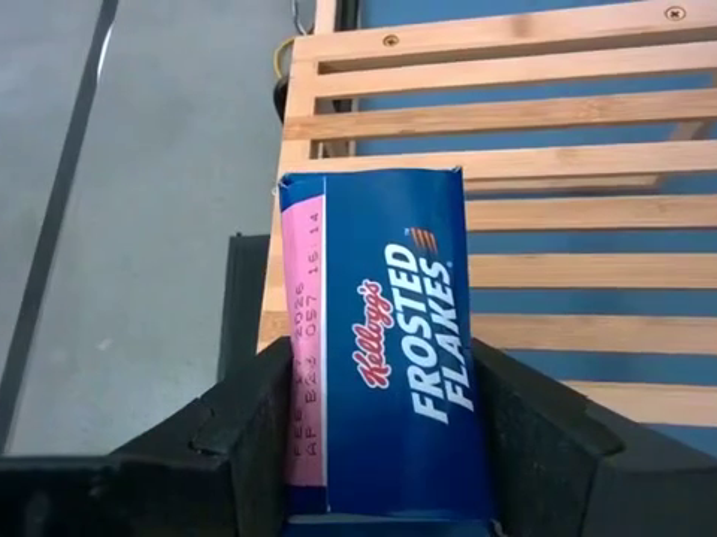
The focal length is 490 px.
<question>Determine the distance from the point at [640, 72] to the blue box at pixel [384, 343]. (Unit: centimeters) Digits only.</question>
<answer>22.0</answer>
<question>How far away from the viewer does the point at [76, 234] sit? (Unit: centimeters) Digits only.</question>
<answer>142.4</answer>
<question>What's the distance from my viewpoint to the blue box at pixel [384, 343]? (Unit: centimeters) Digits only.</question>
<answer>8.6</answer>
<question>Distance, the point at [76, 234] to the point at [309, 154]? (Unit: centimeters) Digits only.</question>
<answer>144.4</answer>
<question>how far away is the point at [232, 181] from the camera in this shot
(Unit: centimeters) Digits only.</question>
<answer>138.8</answer>
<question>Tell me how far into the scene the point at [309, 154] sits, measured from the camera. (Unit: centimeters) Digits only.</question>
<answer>24.5</answer>
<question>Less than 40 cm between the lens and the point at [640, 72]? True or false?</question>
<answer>true</answer>
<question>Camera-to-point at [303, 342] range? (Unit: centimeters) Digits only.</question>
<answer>8.9</answer>
